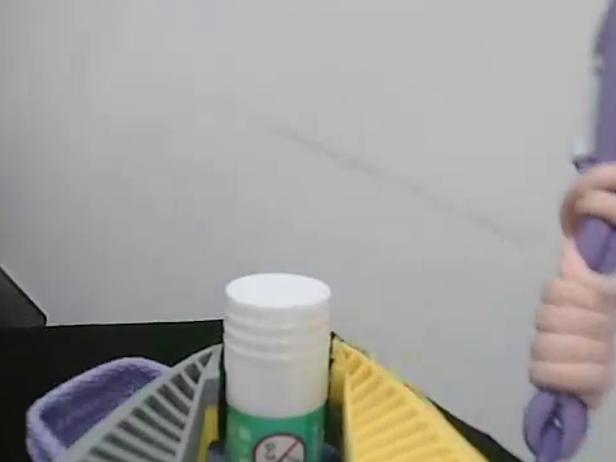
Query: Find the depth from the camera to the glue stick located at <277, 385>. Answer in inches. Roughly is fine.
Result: About 5 inches.
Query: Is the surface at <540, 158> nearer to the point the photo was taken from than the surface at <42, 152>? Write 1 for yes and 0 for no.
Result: 1
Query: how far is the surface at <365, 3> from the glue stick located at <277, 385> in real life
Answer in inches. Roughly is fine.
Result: They're about 30 inches apart.
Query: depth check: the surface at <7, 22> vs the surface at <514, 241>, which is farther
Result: I think the surface at <7, 22>.
